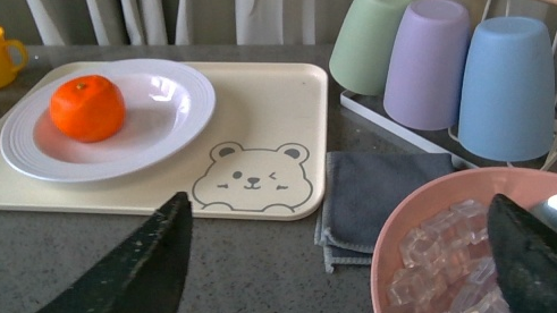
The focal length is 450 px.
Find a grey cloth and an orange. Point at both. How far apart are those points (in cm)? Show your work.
Grey cloth: at (366, 184), depth ~ 41.8 cm
Orange: at (87, 108), depth ~ 46.3 cm
Gap in the image plane ~ 28.9 cm
Depth gap = 46.3 - 41.8 = 4.5 cm
Total distance = sqrt(gap in the image plane**2 + depth gap**2) = sqrt(28.9**2 + 4.5**2) = 29.2 cm
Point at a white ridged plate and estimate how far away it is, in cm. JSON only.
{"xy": [168, 94], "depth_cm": 55.0}
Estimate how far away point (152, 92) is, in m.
0.560
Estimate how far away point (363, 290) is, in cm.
34.0
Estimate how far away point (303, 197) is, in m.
0.419
